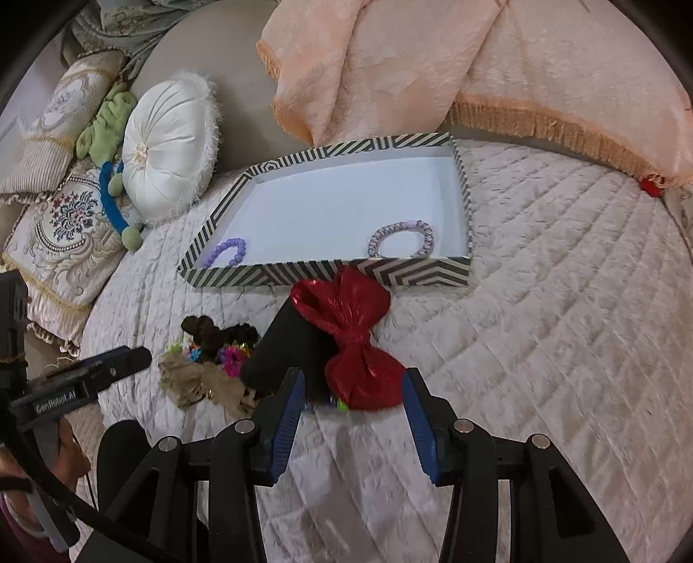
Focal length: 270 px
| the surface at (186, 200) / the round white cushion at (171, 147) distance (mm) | 126 |
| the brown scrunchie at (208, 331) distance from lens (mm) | 200 |
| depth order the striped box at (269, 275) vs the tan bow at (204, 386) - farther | striped box |
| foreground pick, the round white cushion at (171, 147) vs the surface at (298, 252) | surface at (298, 252) |
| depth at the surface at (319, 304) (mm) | 180 |
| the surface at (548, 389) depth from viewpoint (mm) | 137 |
